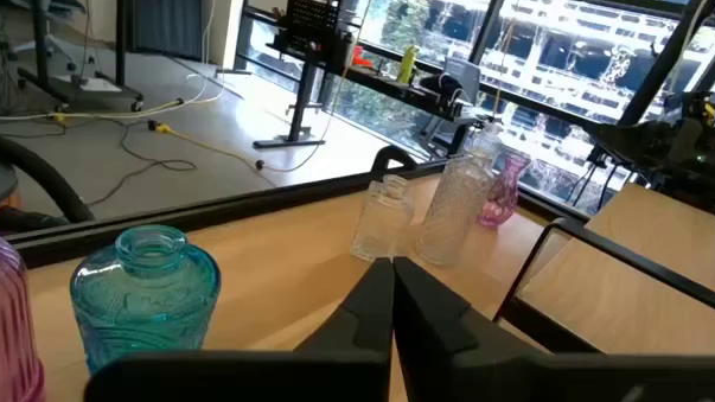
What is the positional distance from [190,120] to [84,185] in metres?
1.31

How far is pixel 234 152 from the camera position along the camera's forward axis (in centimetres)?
272.7

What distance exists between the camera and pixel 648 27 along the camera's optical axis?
258.9 centimetres

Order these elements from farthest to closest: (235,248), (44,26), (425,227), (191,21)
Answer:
(191,21)
(44,26)
(425,227)
(235,248)

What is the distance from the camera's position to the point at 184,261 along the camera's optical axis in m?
0.20

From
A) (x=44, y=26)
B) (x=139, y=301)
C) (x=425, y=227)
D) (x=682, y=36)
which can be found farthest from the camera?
(x=44, y=26)

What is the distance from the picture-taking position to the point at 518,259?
0.52 metres

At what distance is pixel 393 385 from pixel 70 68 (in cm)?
388.3

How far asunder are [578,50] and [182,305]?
3347 millimetres

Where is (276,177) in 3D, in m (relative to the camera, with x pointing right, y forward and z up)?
(-0.539, 2.563, 0.158)

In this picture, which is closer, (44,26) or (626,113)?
(626,113)

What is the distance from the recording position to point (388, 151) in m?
0.70

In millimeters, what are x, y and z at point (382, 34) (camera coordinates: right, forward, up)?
(238, 3682, 1588)

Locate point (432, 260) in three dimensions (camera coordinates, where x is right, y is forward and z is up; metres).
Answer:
(0.086, 0.444, -0.069)

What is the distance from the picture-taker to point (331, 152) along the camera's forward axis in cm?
331.9

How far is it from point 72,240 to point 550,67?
3.32 m

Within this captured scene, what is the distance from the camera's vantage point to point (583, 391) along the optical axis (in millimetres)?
35

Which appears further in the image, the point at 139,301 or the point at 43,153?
the point at 43,153

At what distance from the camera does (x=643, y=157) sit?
49.7 cm

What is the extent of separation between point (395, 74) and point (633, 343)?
2492 millimetres

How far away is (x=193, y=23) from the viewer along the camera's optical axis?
14.600 ft

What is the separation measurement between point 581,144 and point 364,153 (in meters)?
1.75

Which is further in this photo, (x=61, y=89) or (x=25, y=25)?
(x=25, y=25)
